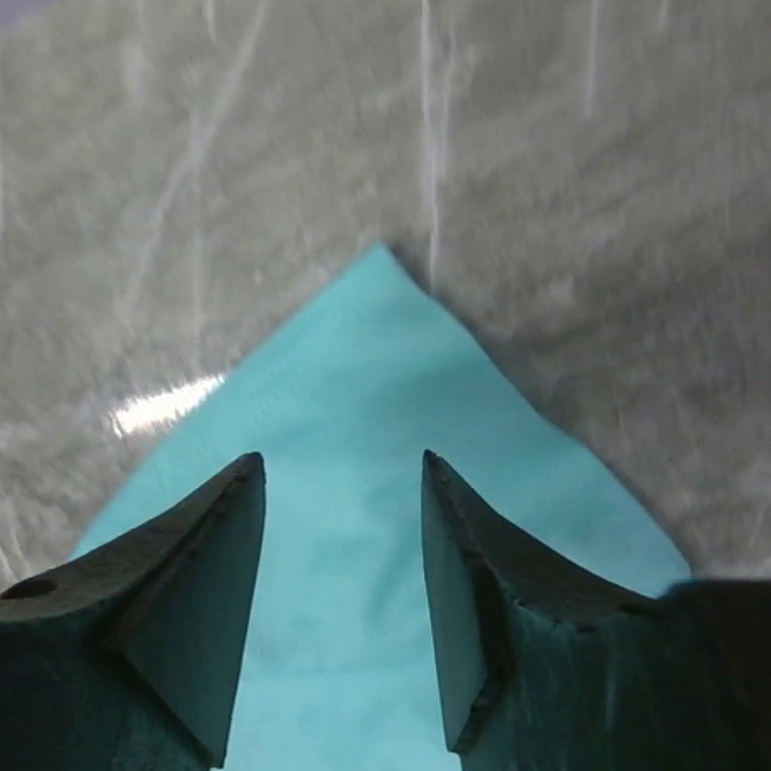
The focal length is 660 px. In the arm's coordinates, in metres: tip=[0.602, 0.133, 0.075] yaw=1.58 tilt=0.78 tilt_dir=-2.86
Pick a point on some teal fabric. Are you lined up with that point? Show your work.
Teal fabric: at (371, 377)
Where the gripper would land if it went straight down: (392, 428)
Offset right in the picture: about -0.007 m
Offset up in the picture: about 0.015 m
Picture right, in the arm's axes = (cos(yaw), sin(yaw)) = (cos(1.58), sin(1.58)) = (-0.009, 1.000)
Picture up, in the arm's axes = (-sin(yaw), cos(yaw)) = (-1.000, -0.009)
Move = offset right * picture right + offset up * picture up = -0.007 * (-0.009, 1.000) + 0.015 * (-1.000, -0.009) = (-0.015, -0.007) m
Target = tip + move = (0.602, 0.133) + (-0.015, -0.007) = (0.587, 0.126) m
Length of the move = sqrt((-0.015)^2 + (-0.007)^2) = 0.017 m
Lined up (within 0.02 m)? 0.017 < 0.02, so yes
